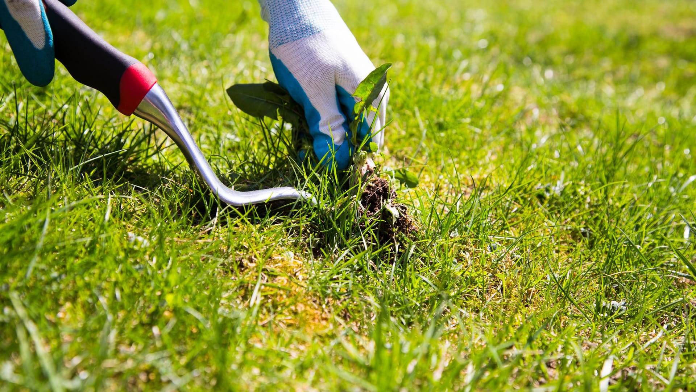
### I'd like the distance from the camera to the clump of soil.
Roughly 711 millimetres

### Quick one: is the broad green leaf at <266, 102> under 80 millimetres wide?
Yes

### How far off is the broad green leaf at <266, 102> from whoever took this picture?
Roughly 789 millimetres

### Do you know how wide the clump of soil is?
Roughly 43 millimetres

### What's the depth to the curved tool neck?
Roughly 691 millimetres

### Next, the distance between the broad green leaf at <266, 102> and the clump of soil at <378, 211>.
Roughly 179 millimetres

